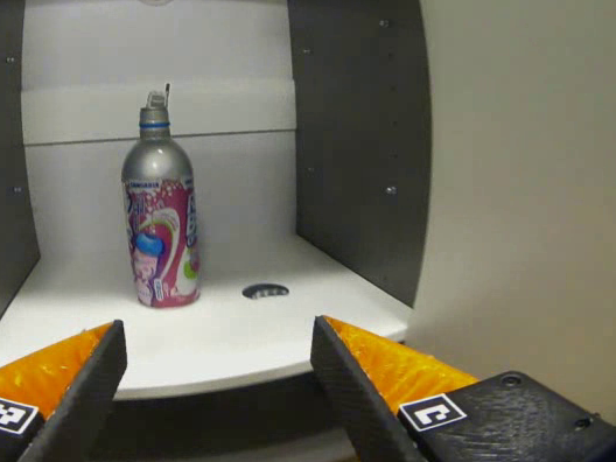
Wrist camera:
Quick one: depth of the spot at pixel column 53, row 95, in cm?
Approximately 32.4 cm.
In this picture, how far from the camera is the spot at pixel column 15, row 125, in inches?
That's 11.7 in.
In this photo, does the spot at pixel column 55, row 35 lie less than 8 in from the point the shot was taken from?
no
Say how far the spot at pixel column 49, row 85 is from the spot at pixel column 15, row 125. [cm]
I'd say 6.9 cm.
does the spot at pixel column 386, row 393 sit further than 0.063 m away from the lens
yes
